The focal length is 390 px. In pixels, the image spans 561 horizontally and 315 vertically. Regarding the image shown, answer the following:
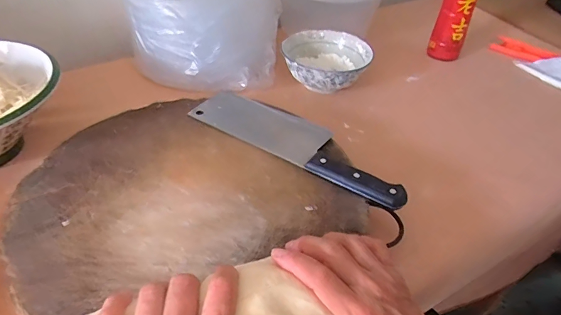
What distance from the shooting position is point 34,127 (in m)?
0.585

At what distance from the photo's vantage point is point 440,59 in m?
0.777

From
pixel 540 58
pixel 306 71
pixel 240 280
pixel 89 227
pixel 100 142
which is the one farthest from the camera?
pixel 540 58

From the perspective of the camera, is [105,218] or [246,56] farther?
[246,56]

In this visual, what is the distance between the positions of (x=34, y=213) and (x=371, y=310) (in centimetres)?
32.4

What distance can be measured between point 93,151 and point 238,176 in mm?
173

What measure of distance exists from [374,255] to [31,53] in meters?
0.492

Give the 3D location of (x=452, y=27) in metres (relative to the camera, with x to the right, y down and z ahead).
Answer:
(0.324, -0.246, 0.734)

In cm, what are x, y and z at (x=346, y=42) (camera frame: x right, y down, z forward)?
(11.6, -20.4, 68.8)

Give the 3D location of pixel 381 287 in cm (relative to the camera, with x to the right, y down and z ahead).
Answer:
(7.7, 9.8, 29.5)

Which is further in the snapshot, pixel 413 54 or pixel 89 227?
pixel 413 54

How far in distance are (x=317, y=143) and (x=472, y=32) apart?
712mm

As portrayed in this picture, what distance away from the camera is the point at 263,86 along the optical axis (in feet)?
2.110

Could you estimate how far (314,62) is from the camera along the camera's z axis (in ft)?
2.250

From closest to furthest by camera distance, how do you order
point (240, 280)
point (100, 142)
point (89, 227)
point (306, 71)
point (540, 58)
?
point (240, 280) < point (89, 227) < point (100, 142) < point (306, 71) < point (540, 58)

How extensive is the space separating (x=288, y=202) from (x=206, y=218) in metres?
0.087

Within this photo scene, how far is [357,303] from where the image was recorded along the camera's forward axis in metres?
0.279

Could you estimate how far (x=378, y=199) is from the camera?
405mm

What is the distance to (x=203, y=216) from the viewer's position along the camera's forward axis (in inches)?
15.24

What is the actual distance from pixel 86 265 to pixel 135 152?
0.492ft

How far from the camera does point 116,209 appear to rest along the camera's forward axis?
39.1 centimetres

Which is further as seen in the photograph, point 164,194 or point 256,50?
point 256,50

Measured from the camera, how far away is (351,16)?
0.818 metres
